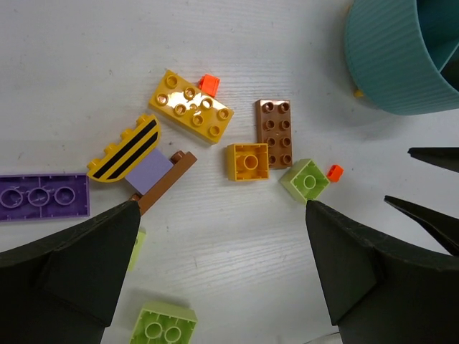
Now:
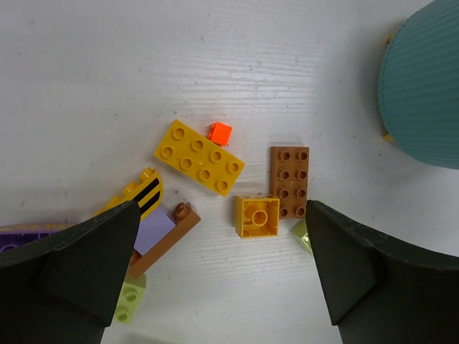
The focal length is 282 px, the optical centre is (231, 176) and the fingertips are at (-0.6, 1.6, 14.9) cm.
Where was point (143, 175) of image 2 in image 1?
[140, 119]
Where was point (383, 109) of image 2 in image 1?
[352, 69]
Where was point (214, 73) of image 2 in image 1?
[199, 34]
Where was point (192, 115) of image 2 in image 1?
[182, 71]
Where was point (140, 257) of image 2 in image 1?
[140, 197]
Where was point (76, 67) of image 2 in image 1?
[71, 24]
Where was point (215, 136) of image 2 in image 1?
[205, 86]
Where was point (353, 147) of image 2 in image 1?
[328, 103]
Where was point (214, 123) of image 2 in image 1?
[203, 76]
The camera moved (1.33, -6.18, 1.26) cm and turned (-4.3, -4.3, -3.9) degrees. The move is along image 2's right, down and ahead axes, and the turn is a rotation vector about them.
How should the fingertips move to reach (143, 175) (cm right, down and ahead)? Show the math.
Same point in image 1: (140, 119)
Lens distortion: small
Corrected for the turn = (140, 119) rotated by (4.3, 4.3, 3.9) degrees = (166, 93)
Shift in y = 93 - 175 = -82 px
Pixels from centre = 93 - 176 = -83 px
Depth = (focal length * move down - pixels from centre * move ahead) / shift = (282 * (-6.18) - (-83) * 1.26) / (-82) = (-1742.76 - (-104.58)) / (-82) = -1638.18 / (-82) = 20.0 cm
Right of the camera = (x - centre x) * depth / focal length = (143 - 231) * 20.0 / 282 = -6.2 cm
Down from the camera = (y - centre y) * depth / focal length = (175 - 176) * 20.0 / 282 = -0.1 cm
Offset = (right, down, depth) - fingertips = (-6.2, -0.1, 20.0) - (-0.6, 1.6, 14.9) = (-5.6, -1.7, 5.1) cm
Between the fingers? no
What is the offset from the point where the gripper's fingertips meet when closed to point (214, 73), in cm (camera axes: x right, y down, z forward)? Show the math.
Same point in image 1: (199, 34)
Lens distortion: small
Corrected for the turn = (199, 34) rotated by (4.3, 4.3, 3.9) degrees = (230, 6)
Shift in y = 6 - 73 = -67 px
Pixels from centre = 6 - 176 = -170 px
Depth = (focal length * move down - pixels from centre * move ahead) / shift = (282 * (-6.18) - (-170) * 1.26) / (-67) = (-1742.76 - (-214.2)) / (-67) = -1528.56 / (-67) = 22.8 cm
Right of the camera = (x - centre x) * depth / focal length = (214 - 231) * 22.8 / 282 = -1.4 cm
Down from the camera = (y - centre y) * depth / focal length = (73 - 176) * 22.8 / 282 = -8.3 cm
Offset = (right, down, depth) - fingertips = (-1.4, -8.3, 22.8) - (-0.6, 1.6, 14.9) = (-0.8, -9.9, 7.9) cm
Between the fingers? no
